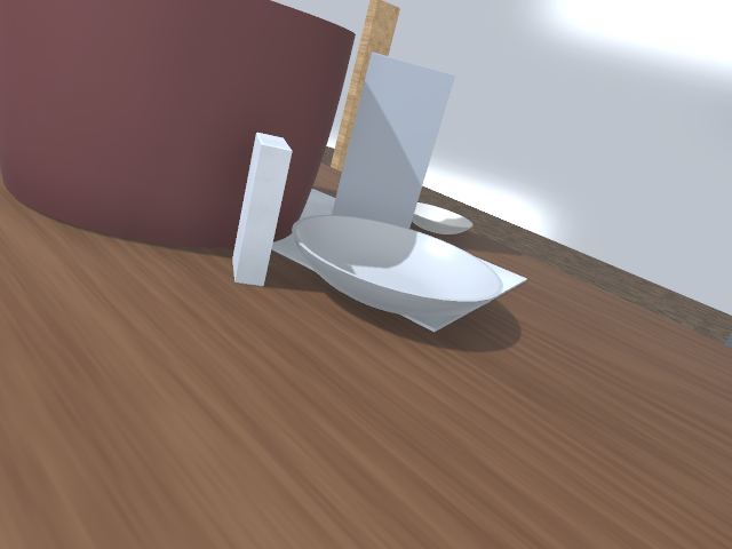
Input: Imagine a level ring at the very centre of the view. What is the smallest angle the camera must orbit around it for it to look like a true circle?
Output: roughly 70°
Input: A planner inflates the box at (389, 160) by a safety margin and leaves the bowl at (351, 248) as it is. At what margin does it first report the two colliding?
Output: roughly 7.4 centimeters
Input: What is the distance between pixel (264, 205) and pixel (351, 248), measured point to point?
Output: roughly 11.4 centimeters
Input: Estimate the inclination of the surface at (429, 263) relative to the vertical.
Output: roughly 52°
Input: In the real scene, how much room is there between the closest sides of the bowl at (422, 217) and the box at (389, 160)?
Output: roughly 1.9 centimeters
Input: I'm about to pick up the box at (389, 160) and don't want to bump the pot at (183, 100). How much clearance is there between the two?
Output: roughly 2.9 centimeters
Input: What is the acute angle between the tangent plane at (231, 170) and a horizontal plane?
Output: roughly 84°
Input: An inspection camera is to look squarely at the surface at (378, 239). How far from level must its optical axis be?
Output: roughly 45°
